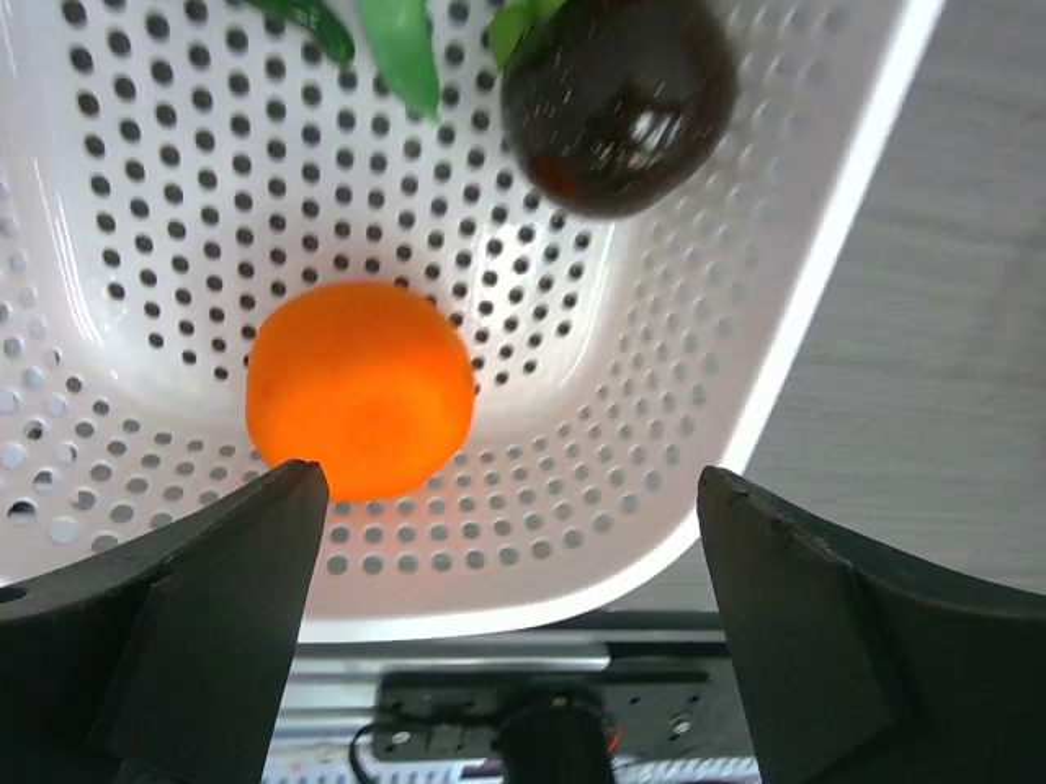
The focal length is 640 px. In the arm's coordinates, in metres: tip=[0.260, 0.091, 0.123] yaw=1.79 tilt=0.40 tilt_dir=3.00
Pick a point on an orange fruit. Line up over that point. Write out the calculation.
Orange fruit: at (362, 391)
Where the gripper would land: (470, 308)
Gap right in the picture ≈ -0.036 m
Gap up in the picture ≈ -0.001 m
Picture right, in the arm's axes = (cos(yaw), sin(yaw)) = (cos(1.79), sin(1.79)) = (-0.217, 0.976)
Picture up, in the arm's axes = (-sin(yaw), cos(yaw)) = (-0.976, -0.217)
Move = gap right × picture right + gap up × picture up = -0.036 × (-0.217, 0.976) + (-0.001) × (-0.976, -0.217) = (0.009, -0.035) m
New position = tip + move = (0.260, 0.091) + (0.009, -0.035) = (0.269, 0.056) m
Length of the move = √(0.009² + (-0.035)²) = 0.036 m
Lined up before the move (within 0.02 m)? 0.036 ≥ 0.02, so no
